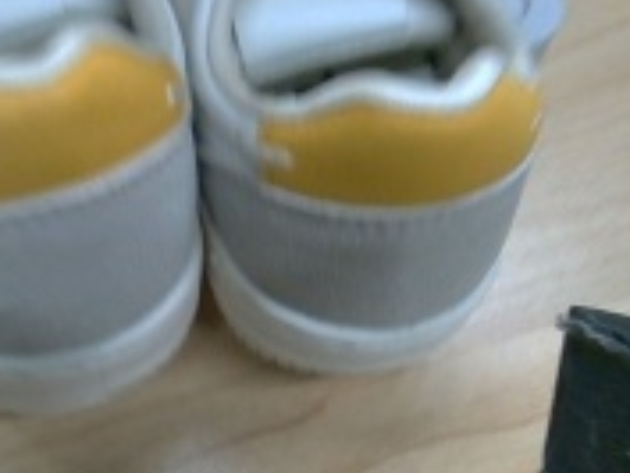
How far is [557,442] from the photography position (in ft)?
0.334

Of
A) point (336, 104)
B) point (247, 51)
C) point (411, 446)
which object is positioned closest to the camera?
point (336, 104)

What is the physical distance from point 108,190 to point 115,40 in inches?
0.80

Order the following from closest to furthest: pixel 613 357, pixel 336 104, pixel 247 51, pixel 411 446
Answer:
1. pixel 613 357
2. pixel 336 104
3. pixel 247 51
4. pixel 411 446

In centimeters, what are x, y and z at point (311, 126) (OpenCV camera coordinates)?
(-0.1, -1.6, 11.5)

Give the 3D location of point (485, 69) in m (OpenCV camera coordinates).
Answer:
(0.024, -0.024, 0.120)

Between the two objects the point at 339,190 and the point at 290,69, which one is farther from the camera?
the point at 290,69

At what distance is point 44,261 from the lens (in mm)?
109

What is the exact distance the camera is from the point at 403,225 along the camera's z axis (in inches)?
4.86

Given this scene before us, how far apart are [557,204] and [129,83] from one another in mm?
140

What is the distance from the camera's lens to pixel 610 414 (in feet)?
0.303

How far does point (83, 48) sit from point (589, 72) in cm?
18.0

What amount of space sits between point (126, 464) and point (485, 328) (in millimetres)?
90

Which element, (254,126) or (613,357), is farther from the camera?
(254,126)

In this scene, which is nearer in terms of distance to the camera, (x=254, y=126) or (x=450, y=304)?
(x=254, y=126)

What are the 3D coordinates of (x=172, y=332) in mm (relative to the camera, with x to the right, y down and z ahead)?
(-26, 17, 138)

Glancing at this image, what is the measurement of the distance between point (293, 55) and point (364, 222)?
36 millimetres

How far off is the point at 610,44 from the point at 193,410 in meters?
0.169

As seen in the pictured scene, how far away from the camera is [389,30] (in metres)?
0.146

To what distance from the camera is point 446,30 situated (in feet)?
0.496

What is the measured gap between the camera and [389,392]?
0.579 ft

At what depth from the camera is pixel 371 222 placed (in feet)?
0.402

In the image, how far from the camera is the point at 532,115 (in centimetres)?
12.7
